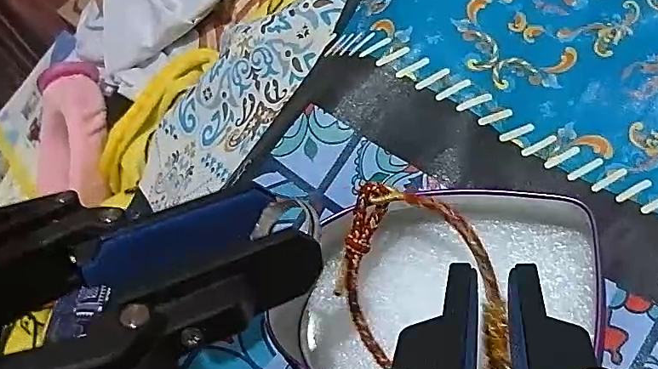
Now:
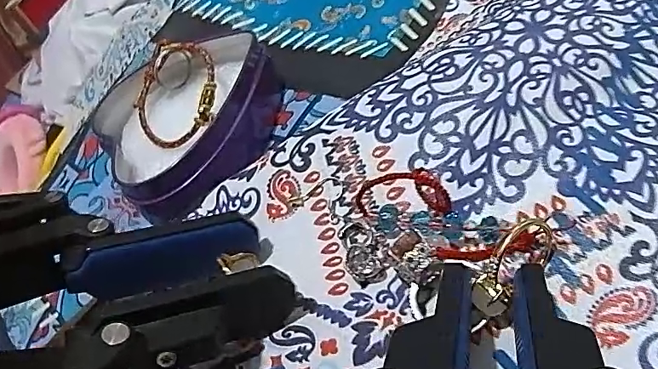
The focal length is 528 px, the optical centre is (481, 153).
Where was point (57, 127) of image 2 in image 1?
[122, 99]
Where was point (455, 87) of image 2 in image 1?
out of view
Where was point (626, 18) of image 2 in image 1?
out of view
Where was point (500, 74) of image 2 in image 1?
out of view
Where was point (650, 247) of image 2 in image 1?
out of view
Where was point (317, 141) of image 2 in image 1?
out of view
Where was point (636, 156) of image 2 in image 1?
out of view
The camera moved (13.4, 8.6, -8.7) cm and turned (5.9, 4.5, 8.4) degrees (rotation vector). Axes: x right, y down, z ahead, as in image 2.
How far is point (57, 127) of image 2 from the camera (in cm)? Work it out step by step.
Same point in image 1: (122, 99)
Lens distortion: too large to triangulate
Estimated depth ~ 55.7 cm
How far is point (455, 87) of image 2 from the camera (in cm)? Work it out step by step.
Same point in image 1: out of view, so can't triangulate
Estimated depth ~ 16.8 cm
